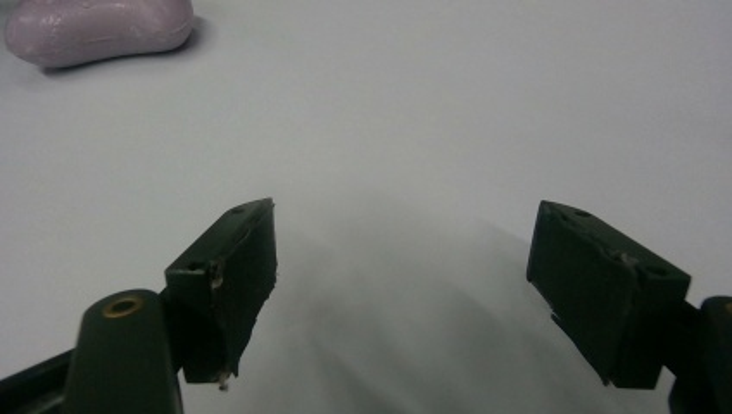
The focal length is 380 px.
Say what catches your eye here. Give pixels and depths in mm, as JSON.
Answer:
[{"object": "soap", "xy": [94, 28], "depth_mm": 198}]

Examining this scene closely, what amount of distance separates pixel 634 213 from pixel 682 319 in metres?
0.097

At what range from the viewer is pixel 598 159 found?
0.164 meters

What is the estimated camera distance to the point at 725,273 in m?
0.130

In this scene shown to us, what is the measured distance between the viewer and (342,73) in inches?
8.11

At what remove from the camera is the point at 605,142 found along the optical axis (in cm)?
17.0

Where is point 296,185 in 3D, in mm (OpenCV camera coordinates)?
(-29, -9, 158)

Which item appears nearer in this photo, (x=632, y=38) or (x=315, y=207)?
(x=315, y=207)

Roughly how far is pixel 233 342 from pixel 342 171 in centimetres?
10.0

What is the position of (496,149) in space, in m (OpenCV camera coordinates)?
(0.059, -0.026, 0.169)

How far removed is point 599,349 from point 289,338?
0.086 metres

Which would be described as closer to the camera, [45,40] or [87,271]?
[87,271]

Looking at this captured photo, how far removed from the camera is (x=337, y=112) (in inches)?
7.30

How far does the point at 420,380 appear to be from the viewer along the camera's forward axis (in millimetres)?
112

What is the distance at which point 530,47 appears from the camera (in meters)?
0.219

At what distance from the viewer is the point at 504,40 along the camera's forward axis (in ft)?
0.736

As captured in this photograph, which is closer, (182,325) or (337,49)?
(182,325)

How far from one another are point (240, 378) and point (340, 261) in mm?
49
